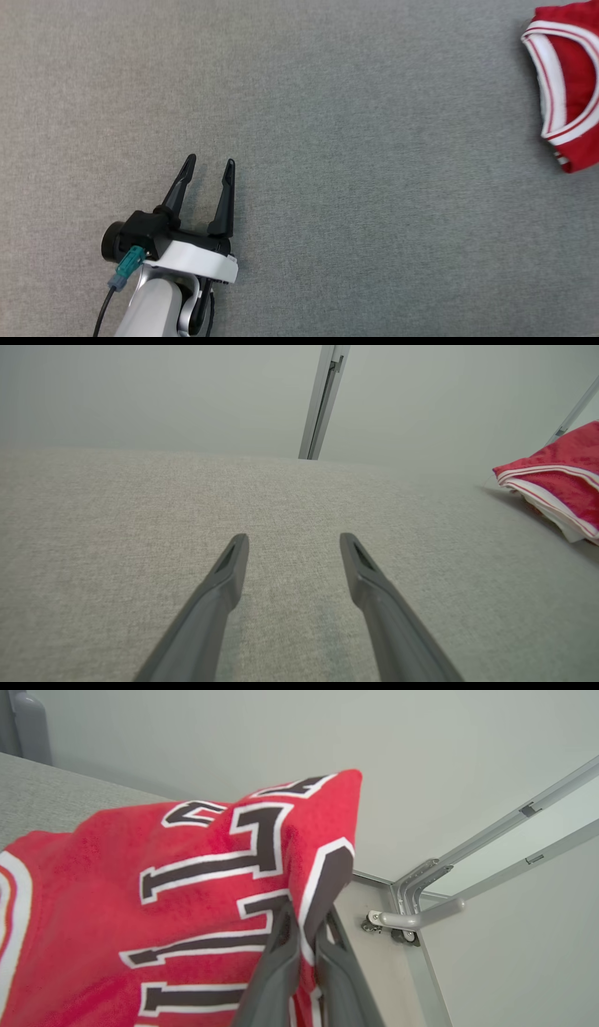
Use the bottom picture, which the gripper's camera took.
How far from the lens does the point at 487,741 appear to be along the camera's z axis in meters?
0.517

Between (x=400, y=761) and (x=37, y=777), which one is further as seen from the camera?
(x=400, y=761)

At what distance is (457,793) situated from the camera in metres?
0.619

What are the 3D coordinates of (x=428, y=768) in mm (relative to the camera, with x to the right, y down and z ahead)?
(258, -180, 562)

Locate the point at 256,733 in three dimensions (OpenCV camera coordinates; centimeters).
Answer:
(-7.3, -21.5, 49.0)

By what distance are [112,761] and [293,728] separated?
0.342m

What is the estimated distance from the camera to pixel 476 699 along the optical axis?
455mm

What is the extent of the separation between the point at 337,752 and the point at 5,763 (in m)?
0.449

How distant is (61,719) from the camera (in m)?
0.450

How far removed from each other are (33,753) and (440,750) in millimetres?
734

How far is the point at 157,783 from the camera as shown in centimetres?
57.2

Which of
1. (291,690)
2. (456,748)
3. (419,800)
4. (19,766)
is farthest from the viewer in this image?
(419,800)

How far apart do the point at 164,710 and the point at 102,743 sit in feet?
0.459

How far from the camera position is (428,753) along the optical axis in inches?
21.05

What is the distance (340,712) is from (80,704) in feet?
1.336

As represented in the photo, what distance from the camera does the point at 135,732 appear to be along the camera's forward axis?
1.566 feet

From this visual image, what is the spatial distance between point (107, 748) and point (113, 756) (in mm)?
18

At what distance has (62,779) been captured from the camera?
0.870 feet

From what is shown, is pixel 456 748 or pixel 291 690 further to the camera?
pixel 456 748

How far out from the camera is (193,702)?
17.29 inches

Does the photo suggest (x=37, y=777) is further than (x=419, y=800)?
No

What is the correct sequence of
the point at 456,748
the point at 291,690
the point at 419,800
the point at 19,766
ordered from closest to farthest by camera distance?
the point at 19,766
the point at 291,690
the point at 456,748
the point at 419,800

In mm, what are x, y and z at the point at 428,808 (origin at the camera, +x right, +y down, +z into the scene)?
(302, -115, 658)
